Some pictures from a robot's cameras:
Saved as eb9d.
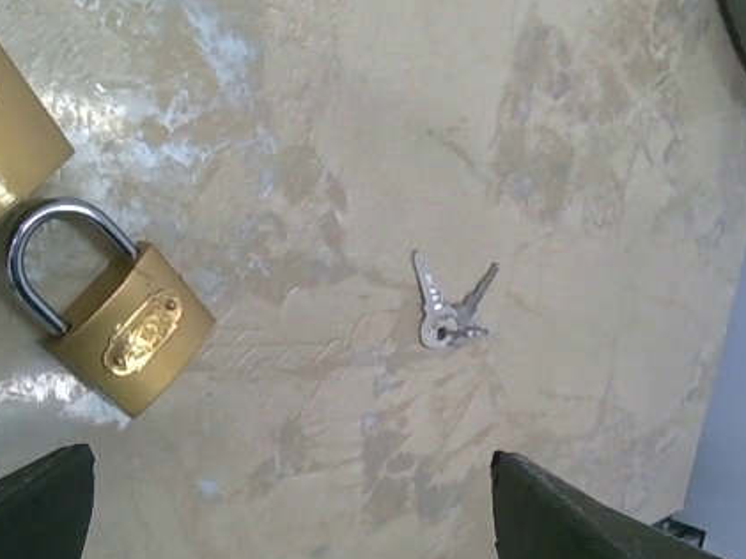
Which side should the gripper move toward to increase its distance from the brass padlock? right
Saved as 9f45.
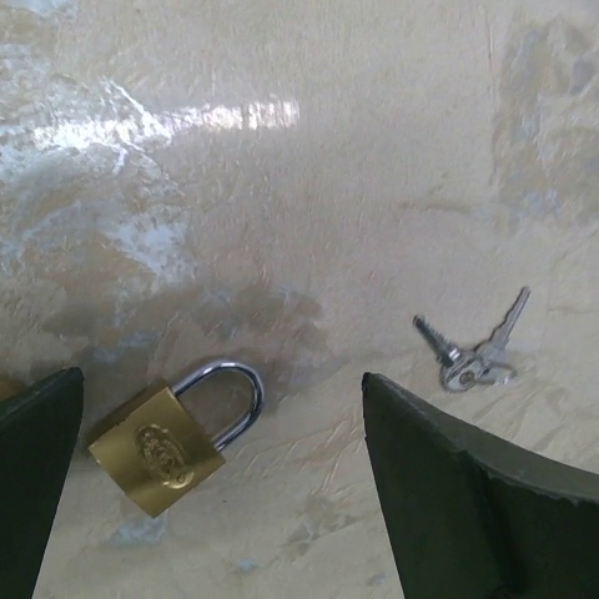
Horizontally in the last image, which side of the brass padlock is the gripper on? right
